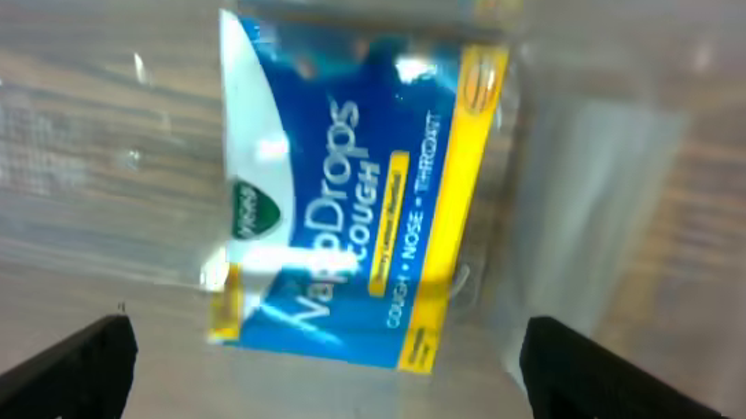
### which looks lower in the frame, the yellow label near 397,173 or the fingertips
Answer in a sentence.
The fingertips are lower in the frame.

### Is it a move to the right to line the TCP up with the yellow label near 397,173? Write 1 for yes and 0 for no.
1

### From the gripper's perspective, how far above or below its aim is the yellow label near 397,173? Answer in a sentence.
Viewed through the wrist-mounted camera, the yellow label near 397,173 is displaced vertically from the gripper's boresight by 1.9 centimetres up.

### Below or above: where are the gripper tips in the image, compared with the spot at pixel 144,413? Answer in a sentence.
In the image, the gripper tips are above the spot at pixel 144,413.

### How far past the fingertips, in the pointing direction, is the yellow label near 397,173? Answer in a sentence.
To be level with the yellow label near 397,173, the gripper must still advance 4.5 centimetres.

